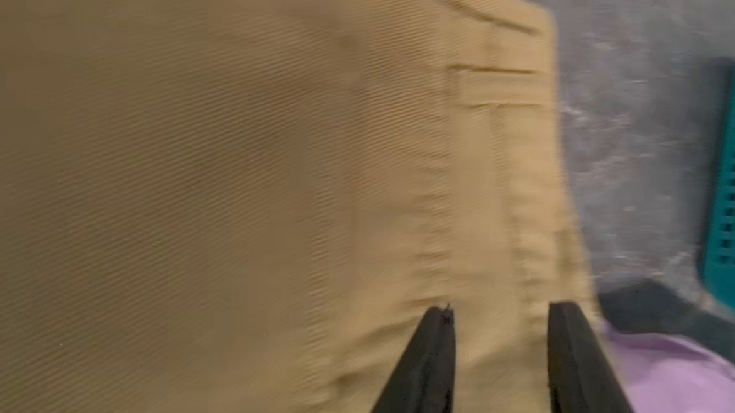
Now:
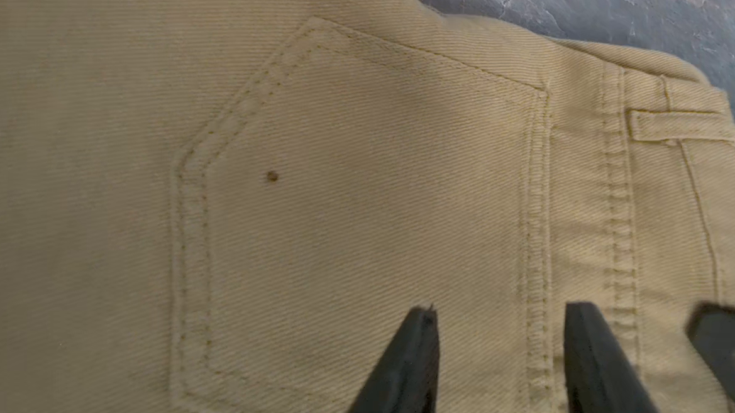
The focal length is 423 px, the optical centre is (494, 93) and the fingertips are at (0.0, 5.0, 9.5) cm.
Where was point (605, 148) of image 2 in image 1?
[427, 110]
